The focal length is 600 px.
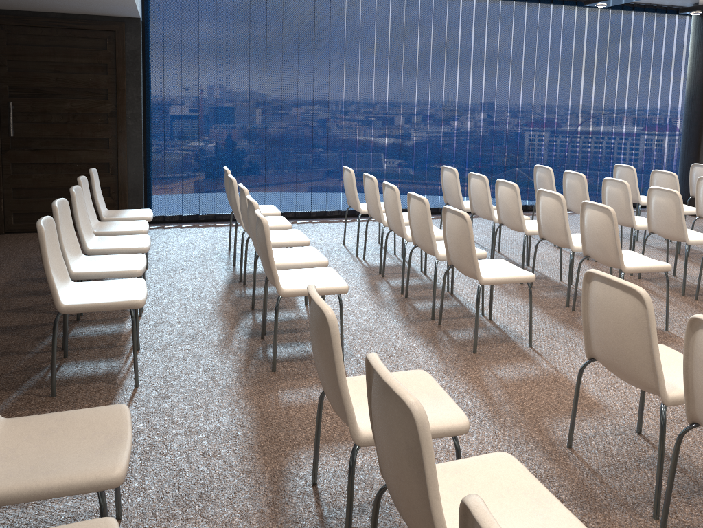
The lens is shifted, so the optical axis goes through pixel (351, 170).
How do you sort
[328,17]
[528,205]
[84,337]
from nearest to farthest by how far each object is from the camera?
[84,337] < [328,17] < [528,205]

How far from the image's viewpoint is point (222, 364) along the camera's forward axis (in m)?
3.58

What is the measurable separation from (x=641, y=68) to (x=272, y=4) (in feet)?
18.7

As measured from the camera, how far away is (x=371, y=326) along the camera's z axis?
426 centimetres

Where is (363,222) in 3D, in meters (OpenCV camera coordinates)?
(0.16, 0.68, 7.92)

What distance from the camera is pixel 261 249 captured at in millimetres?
3571

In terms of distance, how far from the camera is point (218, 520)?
2.26 m

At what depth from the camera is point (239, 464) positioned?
2608 millimetres

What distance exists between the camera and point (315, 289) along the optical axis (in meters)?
2.17

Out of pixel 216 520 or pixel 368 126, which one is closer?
pixel 216 520

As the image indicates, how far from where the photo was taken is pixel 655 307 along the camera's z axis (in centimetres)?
481

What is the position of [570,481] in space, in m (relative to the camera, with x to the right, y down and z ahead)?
(0.93, 1.31, 2.55)

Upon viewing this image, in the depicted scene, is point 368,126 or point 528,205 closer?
point 368,126

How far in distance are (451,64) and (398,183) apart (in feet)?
5.85

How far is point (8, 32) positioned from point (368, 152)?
443 centimetres

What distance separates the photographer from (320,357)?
2078 mm

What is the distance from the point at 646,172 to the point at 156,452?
8823 mm

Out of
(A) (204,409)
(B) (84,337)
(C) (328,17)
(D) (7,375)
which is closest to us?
(A) (204,409)

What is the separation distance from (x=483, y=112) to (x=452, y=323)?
15.4 feet

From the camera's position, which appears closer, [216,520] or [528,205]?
[216,520]

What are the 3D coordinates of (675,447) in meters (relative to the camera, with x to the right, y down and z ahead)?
(1.19, 1.02, 2.21)

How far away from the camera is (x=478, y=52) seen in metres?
8.39

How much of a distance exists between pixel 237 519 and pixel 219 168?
5.57 meters
